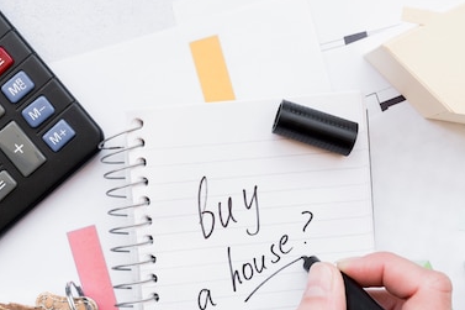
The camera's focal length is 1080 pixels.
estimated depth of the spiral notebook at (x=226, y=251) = 45.9cm.
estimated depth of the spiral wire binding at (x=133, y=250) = 46.1cm.
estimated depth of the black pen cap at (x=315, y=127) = 45.3cm.
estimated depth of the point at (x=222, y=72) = 47.1cm.
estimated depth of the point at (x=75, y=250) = 47.2cm.
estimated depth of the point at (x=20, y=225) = 47.0cm.
